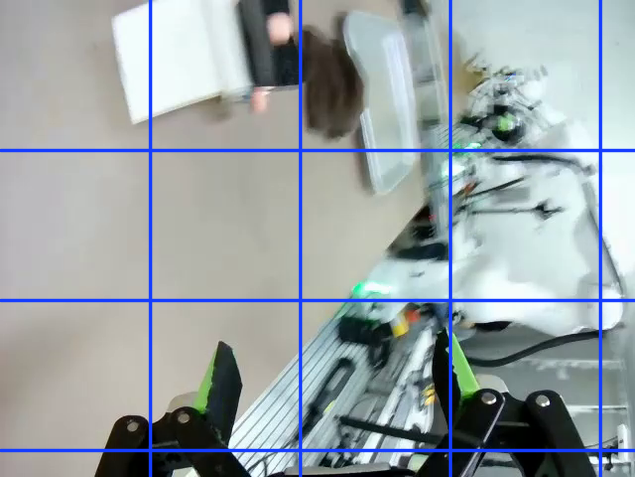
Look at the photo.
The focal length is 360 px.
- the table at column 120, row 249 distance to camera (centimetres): 28
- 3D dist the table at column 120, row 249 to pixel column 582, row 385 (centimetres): 408
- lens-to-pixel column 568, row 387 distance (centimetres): 292
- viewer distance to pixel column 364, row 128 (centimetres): 65
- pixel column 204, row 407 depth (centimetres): 10
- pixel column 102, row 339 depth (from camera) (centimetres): 26
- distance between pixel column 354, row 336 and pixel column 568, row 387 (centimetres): 334
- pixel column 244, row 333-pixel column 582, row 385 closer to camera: pixel column 244, row 333
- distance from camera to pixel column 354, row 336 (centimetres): 92
